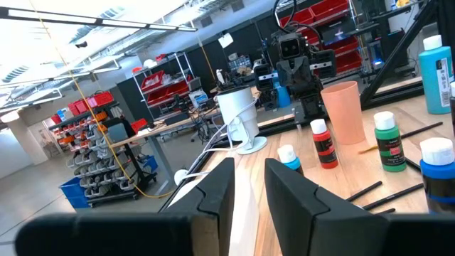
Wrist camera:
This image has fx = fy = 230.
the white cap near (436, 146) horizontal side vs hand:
right
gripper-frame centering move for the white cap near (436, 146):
right by 0.213m / down by 0.046m
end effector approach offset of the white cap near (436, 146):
0.129m
